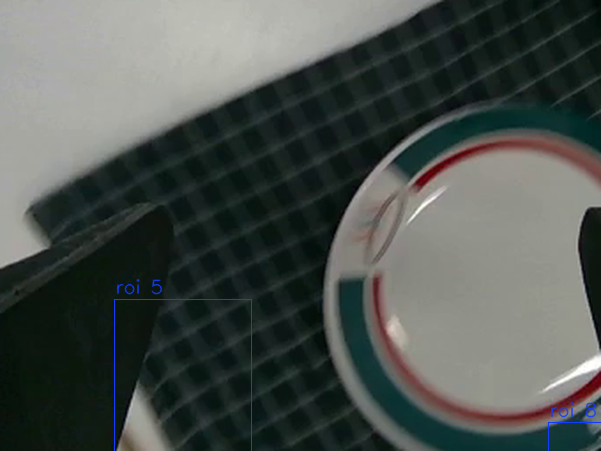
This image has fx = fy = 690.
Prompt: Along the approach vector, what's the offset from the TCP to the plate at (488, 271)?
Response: 10 centimetres.

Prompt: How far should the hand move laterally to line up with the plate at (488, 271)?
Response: Right: 5 centimetres.

